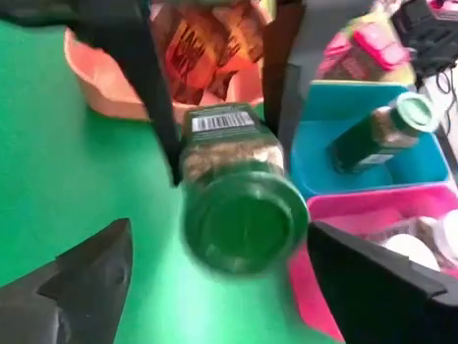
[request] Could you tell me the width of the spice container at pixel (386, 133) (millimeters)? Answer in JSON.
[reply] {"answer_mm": 50}
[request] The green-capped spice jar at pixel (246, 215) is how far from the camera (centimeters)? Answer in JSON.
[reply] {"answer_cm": 10.4}
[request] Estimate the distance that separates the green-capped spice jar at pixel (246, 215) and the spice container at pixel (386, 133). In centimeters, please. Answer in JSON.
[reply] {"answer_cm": 29.0}
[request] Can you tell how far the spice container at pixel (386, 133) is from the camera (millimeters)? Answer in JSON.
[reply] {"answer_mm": 323}
